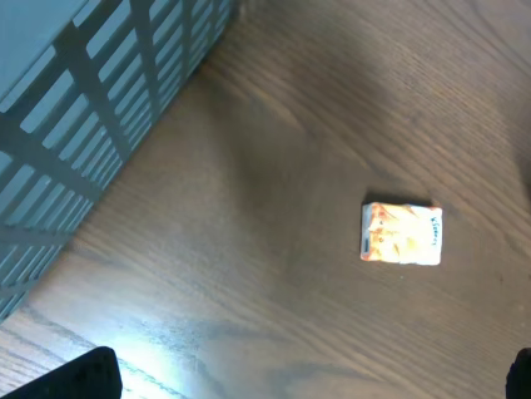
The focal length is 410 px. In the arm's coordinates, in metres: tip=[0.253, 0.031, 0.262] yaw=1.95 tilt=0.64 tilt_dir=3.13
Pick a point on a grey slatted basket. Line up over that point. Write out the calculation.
Grey slatted basket: pixel (4, 200)
Where the gripper would land: (224, 304)
Offset right in the picture ≈ -0.108 m
Offset up in the picture ≈ 0.054 m
Picture right, in the arm's axes = (cos(yaw), sin(yaw)) = (cos(1.95), sin(1.95)) = (-0.370, 0.929)
Picture up, in the arm's axes = (-sin(yaw), cos(yaw)) = (-0.929, -0.370)
Move = offset right · picture right + offset up · picture up = -0.108 · (-0.370, 0.929) + 0.054 · (-0.929, -0.370) = (-0.010, -0.120) m
New position = tip + move = (0.253, 0.031) + (-0.010, -0.120) = (0.243, -0.089) m
Length of the move = √((-0.010)² + (-0.120)²) = 0.120 m
Lined up to begin with (within 0.02 m)? 0.120 ≥ 0.02, so no
